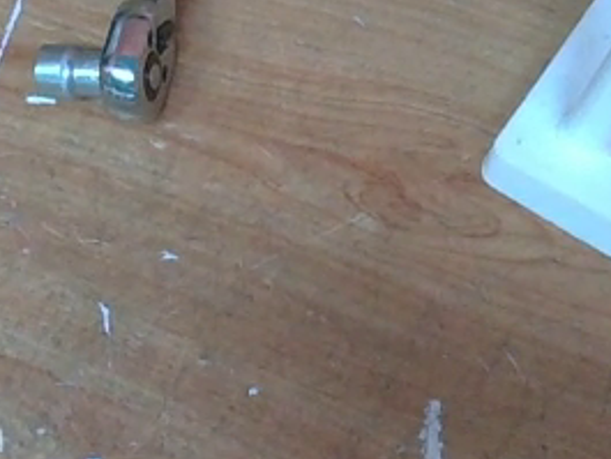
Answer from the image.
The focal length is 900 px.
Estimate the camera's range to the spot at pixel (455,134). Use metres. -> 0.282 metres
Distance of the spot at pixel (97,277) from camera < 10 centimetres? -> No
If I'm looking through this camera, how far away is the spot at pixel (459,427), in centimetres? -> 24.5 centimetres
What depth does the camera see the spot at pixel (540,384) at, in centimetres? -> 25.2 centimetres
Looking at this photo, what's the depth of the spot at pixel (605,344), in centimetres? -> 25.8 centimetres
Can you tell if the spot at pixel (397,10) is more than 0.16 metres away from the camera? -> Yes
